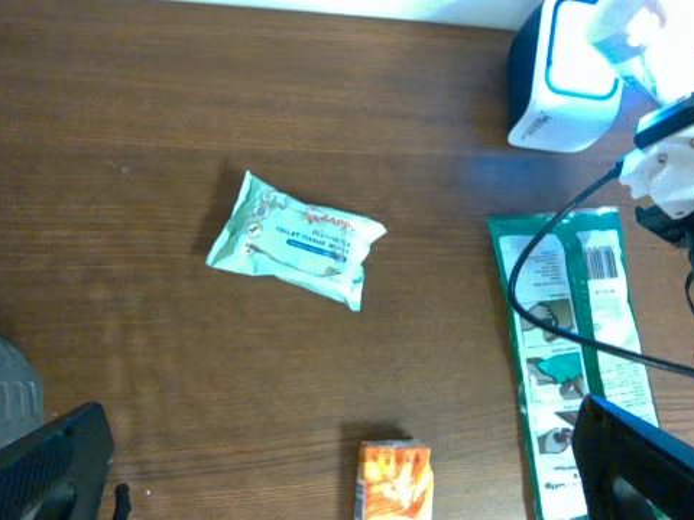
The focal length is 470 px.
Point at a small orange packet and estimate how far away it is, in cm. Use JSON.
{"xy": [393, 471], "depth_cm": 35.9}
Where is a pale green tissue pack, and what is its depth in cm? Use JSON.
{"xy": [301, 243], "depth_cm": 36.9}
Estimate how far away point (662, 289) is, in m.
0.469
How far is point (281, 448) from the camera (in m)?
0.370
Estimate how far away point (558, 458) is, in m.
0.397
